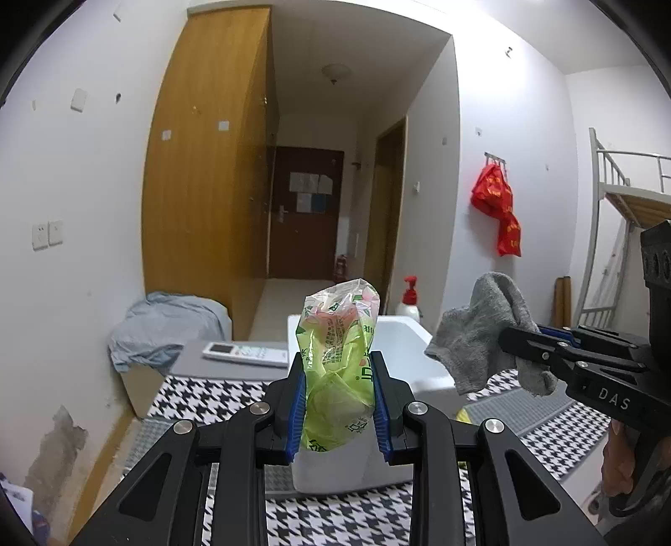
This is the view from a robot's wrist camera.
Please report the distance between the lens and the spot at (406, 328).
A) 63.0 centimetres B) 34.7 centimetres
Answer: B
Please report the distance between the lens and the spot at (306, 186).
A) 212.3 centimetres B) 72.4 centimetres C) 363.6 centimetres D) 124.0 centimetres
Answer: C
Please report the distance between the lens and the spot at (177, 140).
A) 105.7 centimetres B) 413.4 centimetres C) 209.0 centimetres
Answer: A
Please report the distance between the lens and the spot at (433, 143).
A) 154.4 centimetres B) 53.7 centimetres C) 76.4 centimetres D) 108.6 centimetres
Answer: A
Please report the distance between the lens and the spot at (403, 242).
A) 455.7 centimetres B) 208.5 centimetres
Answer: B
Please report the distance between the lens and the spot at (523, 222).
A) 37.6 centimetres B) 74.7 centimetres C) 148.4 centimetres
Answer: C
